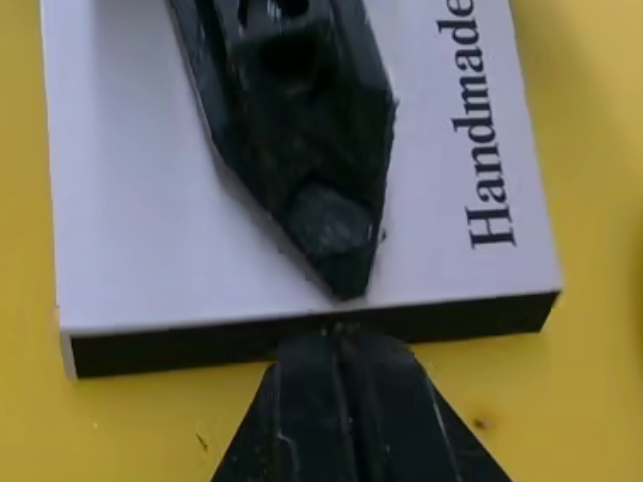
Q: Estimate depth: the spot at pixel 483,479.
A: About 67mm
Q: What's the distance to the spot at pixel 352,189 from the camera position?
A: About 105mm
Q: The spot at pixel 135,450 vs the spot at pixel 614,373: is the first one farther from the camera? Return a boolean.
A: False
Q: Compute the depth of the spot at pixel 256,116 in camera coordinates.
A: About 101mm
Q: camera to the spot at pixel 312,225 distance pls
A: About 104mm
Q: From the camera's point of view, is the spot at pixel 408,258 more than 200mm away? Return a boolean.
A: False
